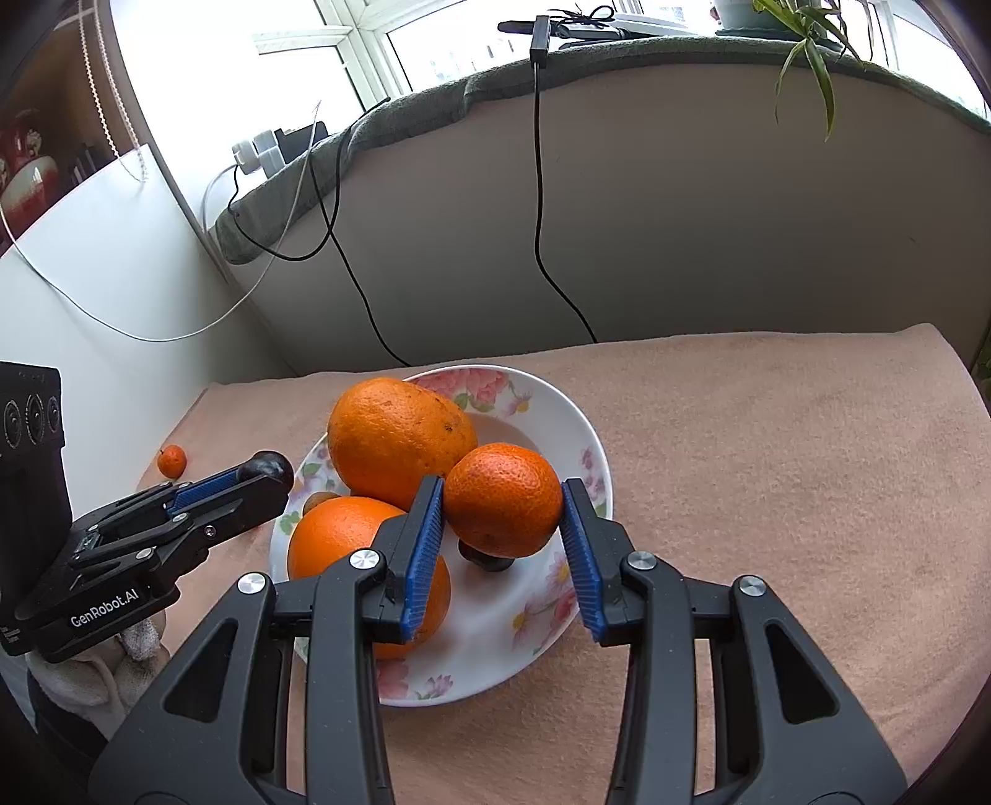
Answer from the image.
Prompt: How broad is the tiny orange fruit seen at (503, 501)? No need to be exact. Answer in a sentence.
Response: In reality, the tiny orange fruit seen at (503, 501) is 4 cm wide.

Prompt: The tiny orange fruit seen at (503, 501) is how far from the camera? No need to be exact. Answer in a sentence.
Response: Along the camera's viewing axis, the tiny orange fruit seen at (503, 501) is 10 cm out.

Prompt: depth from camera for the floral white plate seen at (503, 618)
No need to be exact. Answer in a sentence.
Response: The camera is separated from the floral white plate seen at (503, 618) by 13 cm.

